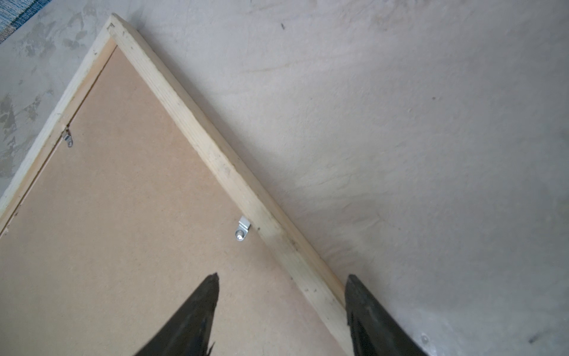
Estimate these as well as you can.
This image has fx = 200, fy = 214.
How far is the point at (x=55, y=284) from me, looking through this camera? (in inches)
about 8.0 inches
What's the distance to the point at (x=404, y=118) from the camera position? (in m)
about 0.114 metres
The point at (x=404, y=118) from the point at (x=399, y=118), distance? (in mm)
about 3 millimetres
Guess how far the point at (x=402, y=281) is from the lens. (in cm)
about 11.0 centimetres
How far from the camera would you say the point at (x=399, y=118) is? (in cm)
about 11.5 centimetres
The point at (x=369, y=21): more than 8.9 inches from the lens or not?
no
